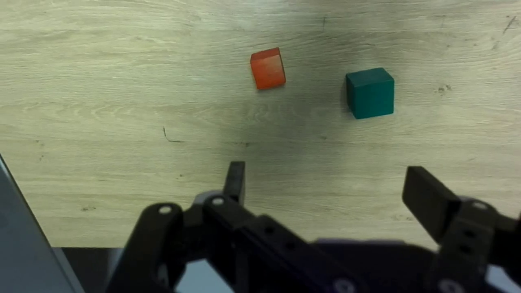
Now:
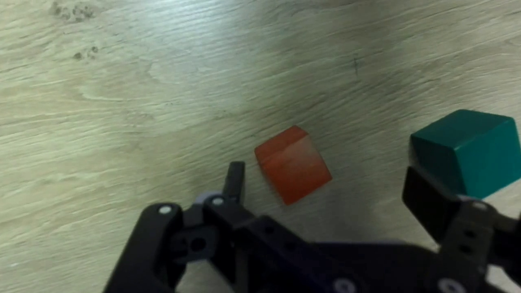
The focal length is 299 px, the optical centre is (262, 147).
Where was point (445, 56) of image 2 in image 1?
[382, 31]
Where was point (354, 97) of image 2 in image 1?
[317, 40]
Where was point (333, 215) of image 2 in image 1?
[286, 107]
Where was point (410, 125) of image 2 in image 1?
[347, 68]
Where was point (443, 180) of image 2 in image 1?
[350, 104]
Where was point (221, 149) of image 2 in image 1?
[233, 49]
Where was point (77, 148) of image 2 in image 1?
[157, 25]
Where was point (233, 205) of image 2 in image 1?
on the gripper
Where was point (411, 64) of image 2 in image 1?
[358, 30]
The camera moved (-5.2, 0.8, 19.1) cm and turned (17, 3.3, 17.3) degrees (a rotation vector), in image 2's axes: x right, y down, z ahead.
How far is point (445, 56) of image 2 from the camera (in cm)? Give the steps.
Match in image 1: (382, 31)
Lens distortion: small
Corrected for the turn = (382, 31) rotated by (-17, -3.3, -17.3) degrees = (331, 101)
Disparity in x = 331 - 445 = -114 px
Pixels from centre = 331 - 262 = 69 px
Depth = (focal length · move right - pixels from centre · move ahead) / disparity = (299 · (-5.2) - 69 · 19.1) / (-114) = (-1554.8 - 1317.9) / (-114) = -2872.7 / (-114) = 25.2 cm
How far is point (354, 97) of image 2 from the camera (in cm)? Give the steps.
Match in image 1: (317, 40)
Lens distortion: small
Corrected for the turn = (317, 40) rotated by (-17, -3.3, -17.3) degrees = (278, 124)
Disparity in x = 278 - 354 = -76 px
Pixels from centre = 278 - 262 = 16 px
Depth = (focal length · move right - pixels from centre · move ahead) / disparity = (299 · (-5.2) - 16 · 19.1) / (-76) = (-1554.8 - 305.6) / (-76) = -1860.4 / (-76) = 24.5 cm
